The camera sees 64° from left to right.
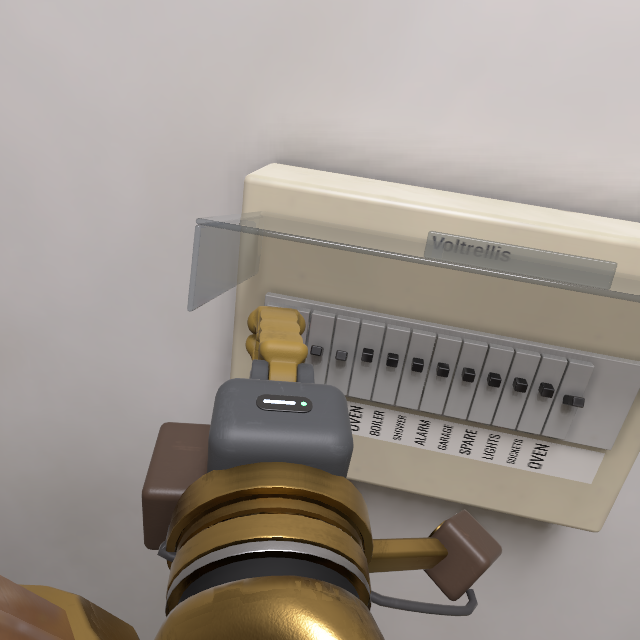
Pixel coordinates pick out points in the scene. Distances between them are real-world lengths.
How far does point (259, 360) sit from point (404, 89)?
0.271 meters

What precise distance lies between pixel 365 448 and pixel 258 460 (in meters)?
0.270

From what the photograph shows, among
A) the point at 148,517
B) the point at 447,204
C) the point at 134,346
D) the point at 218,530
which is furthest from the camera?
the point at 134,346

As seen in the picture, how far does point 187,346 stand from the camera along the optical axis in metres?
0.495

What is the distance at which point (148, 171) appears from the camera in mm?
432

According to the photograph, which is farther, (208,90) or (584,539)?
(584,539)

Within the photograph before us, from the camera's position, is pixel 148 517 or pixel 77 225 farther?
pixel 77 225

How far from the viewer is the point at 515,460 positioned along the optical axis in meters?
0.401

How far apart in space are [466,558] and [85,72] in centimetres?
43.3

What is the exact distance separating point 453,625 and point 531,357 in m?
0.400

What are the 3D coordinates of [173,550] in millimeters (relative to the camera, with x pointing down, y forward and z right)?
(75, 168, -48)

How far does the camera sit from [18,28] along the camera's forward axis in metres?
0.403

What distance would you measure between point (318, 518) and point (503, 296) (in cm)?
24.4

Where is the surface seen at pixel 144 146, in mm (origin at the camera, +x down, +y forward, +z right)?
(-144, 425, -145)

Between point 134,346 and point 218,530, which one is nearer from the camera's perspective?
point 218,530

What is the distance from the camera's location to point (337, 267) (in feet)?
1.187

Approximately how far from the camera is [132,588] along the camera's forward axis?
651mm

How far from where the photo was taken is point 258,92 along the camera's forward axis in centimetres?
39.4

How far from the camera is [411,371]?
1.218 feet

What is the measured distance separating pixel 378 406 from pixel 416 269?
0.378 ft

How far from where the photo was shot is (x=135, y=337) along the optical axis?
19.70 inches

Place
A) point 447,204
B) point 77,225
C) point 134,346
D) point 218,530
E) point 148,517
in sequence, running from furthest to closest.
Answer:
1. point 134,346
2. point 77,225
3. point 447,204
4. point 148,517
5. point 218,530

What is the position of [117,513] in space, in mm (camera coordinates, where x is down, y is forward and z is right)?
(227, 602, -238)
